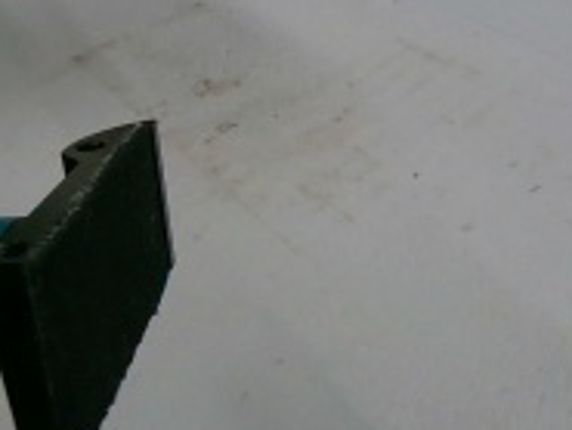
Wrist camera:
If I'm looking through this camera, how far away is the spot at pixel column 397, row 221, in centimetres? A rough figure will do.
24 cm
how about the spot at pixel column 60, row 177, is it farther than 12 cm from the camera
yes
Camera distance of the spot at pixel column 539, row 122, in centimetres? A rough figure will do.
26 cm
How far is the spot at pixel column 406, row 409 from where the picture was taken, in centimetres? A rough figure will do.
19 cm
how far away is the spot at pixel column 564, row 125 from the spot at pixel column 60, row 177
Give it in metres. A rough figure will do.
0.20 m
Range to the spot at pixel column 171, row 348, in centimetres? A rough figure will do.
21 cm
